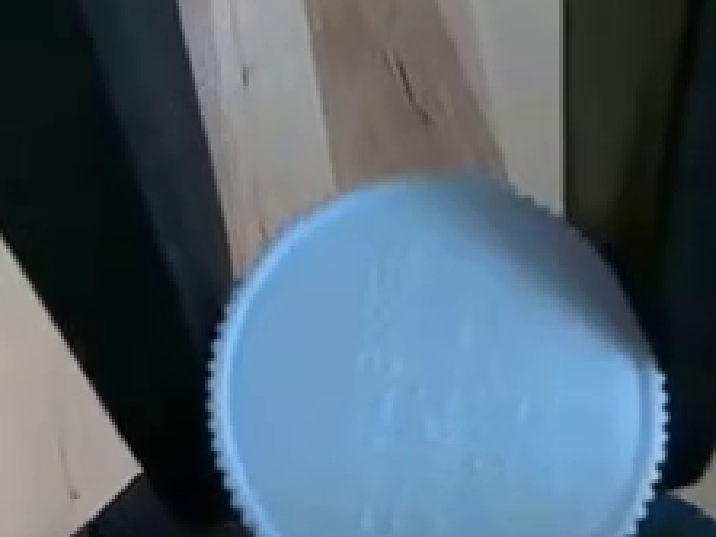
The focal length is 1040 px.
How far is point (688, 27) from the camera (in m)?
0.058
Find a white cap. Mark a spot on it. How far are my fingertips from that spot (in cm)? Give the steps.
Where the fingertips would meet: pixel (372, 434), depth: about 10.9 cm
White cap: pixel (433, 369), depth: about 6.0 cm
Forward = object depth - fingertip depth = 6.0 - 10.9 = -4.9 cm
Right of the fingertips: about -0.1 cm
Down from the fingertips: about -1.2 cm
Total distance = sqrt(forward^2 + right^2 + down^2) = sqrt((-4.9)^2 + (-0.1)^2 + (-1.2)^2) = 5.0 cm
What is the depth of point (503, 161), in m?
0.266
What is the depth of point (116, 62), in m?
0.061
